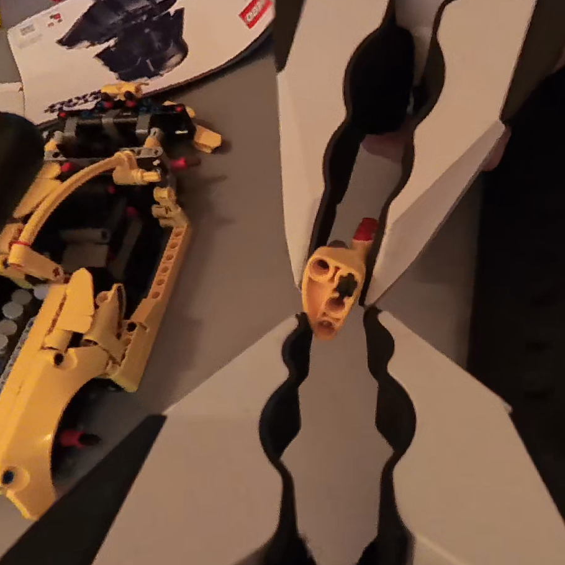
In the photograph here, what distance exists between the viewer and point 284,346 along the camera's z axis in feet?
0.373

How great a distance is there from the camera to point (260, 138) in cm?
33.4

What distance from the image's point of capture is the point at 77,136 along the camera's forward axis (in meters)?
0.338

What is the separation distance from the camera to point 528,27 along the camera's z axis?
15.1 centimetres

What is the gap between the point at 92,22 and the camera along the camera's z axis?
0.458 meters

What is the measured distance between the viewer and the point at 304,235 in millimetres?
147

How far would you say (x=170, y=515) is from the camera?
0.072 meters
